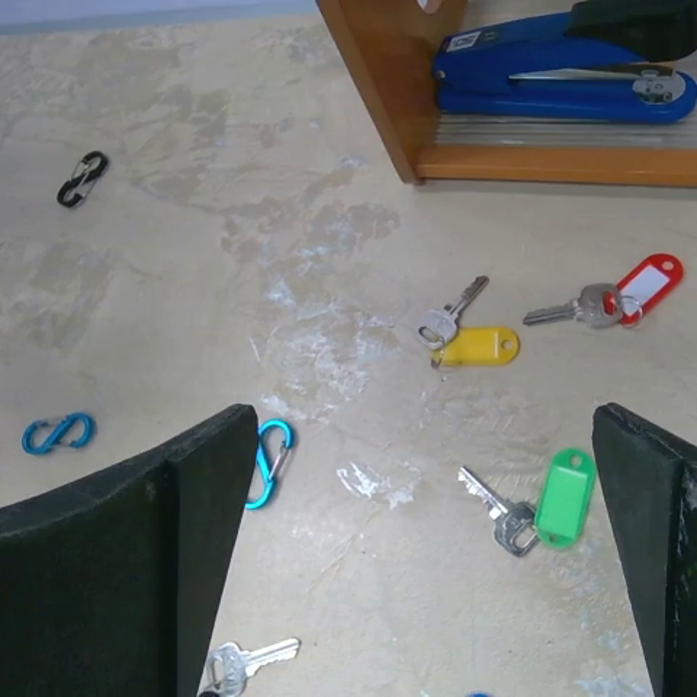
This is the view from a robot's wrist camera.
What advance is still needed to bring the fingertips level with the red-tagged key at (x=643, y=286)? 5.4 in
What's the sideways correction so the jaws line up with the blue stapler at (x=565, y=80)? right: 3.2 in
Would the gripper have to move left or right to meet the green-tagged key at (x=565, y=498)? right
Measured only along the gripper's pointing direction, how far away from the fingertips is the yellow-tagged key at (x=477, y=347)? 4.7 in
Which way, and how far, should the hand shift sideways to be centered on the red-tagged key at (x=643, y=286)? right: 4.6 in
What's the sideways correction so the jaws line up with the yellow-tagged key at (x=477, y=347)? right: 1.1 in
Tool tip moves 3.7 in along its heading. Still short of the green-tagged key at (x=565, y=498) afterwards? (Y/N) N
